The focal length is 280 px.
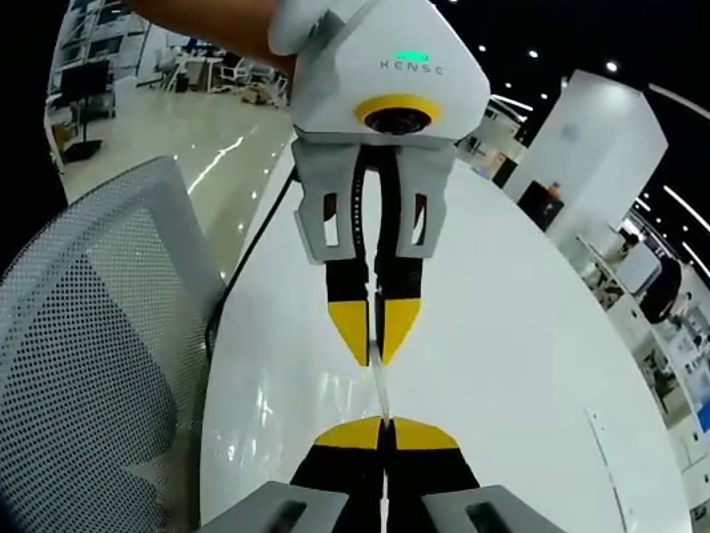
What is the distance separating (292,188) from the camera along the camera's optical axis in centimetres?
52.4

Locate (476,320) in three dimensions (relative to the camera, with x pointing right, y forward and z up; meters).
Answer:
(0.194, 0.419, -0.086)

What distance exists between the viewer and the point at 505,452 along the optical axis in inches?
9.63

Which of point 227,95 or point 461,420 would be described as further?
point 227,95

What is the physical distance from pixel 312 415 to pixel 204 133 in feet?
11.665

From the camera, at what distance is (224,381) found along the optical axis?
219mm

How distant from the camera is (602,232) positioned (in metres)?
1.904

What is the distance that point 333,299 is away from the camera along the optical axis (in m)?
0.159

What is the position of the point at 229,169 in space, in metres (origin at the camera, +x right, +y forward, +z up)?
(-1.174, 2.341, 0.899)

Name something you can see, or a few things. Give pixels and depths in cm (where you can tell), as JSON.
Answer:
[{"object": "table", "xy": [530, 341], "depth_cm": 43.2}, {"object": "bag", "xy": [381, 393]}, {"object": "chair", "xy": [77, 367]}]

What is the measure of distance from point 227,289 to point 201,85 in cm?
528.3

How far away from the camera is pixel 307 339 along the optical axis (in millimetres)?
289

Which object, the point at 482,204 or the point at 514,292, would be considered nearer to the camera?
the point at 514,292

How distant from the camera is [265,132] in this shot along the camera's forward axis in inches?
131.28

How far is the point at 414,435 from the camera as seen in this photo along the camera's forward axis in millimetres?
88

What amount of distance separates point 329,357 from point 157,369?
0.567 feet

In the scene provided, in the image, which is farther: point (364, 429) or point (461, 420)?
point (461, 420)

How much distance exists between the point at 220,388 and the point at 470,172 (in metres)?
1.595
